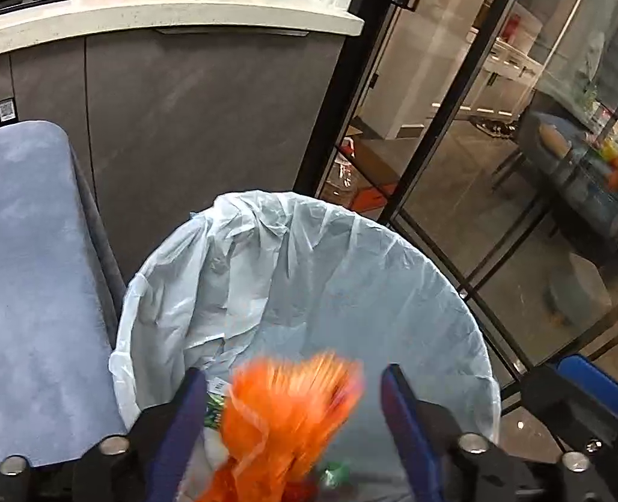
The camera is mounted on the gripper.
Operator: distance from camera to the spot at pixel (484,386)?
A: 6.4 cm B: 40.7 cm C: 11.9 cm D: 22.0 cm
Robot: D
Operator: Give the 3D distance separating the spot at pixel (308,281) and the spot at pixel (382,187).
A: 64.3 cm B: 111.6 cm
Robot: A
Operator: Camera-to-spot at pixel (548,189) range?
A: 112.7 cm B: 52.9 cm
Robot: B
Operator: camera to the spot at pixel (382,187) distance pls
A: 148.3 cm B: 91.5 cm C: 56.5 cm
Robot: B
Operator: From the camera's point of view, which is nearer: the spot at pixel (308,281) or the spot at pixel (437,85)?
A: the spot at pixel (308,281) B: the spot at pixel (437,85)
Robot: A
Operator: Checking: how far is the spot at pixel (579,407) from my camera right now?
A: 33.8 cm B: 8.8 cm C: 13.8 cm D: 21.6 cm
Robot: B
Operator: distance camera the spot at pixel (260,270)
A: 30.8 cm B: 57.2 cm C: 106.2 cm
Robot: A
